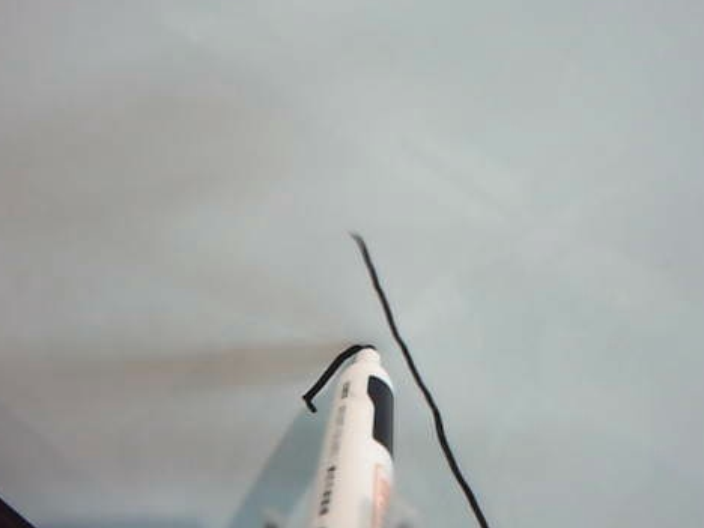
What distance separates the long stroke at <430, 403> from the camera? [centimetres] 19 centimetres.
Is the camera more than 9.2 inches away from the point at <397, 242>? No.
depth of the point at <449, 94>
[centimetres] 17 centimetres.
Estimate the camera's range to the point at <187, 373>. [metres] 0.23 metres.
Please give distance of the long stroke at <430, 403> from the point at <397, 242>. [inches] 2 inches.
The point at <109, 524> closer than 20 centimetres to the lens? No.
